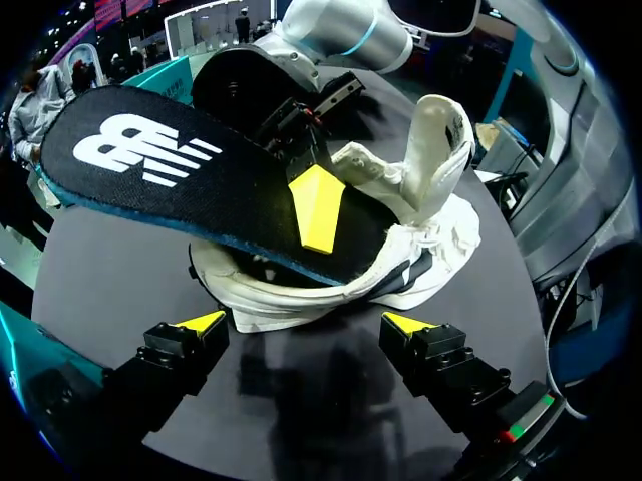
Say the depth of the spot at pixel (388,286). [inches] 5.8 in
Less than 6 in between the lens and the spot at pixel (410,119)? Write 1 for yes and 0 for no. 0
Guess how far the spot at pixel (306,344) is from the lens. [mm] 170 mm
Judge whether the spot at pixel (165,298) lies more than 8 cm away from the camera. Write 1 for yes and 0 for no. 1
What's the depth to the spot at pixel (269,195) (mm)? 97 mm
